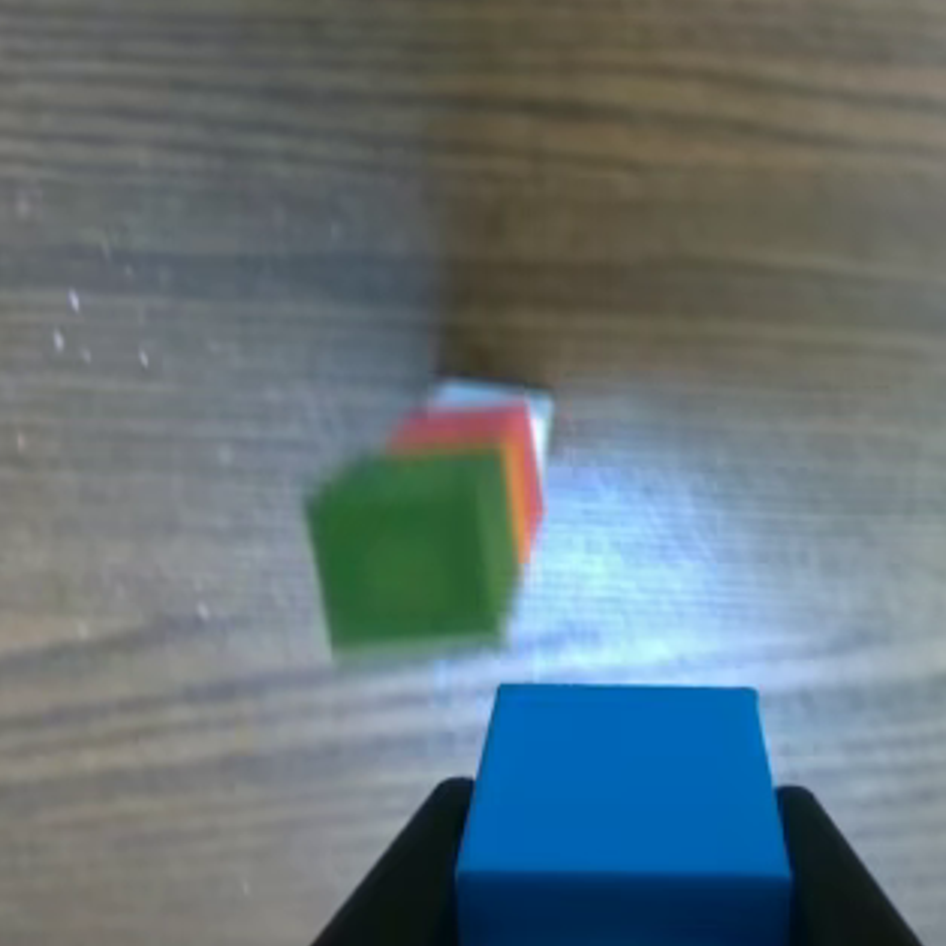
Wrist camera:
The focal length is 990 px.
**Considering only the vertical axis of the image, is the blue cube at (625, 884) down or up from the green cube at (411, 522)? Return JSON.**
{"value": "down"}

**In the wrist camera image, does the green cube at (411, 522) need to be moved right or left to be at the blue cube at (625, 884)? Return JSON.**
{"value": "right"}

**Is the green cube at (411, 522) less than 1.4 cm in width? Return JSON.**
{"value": false}

**To get the green cube at (411, 522) over to the blue cube at (625, 884), would it have to move closer to the camera or farther from the camera? Return JSON.**
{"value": "closer"}

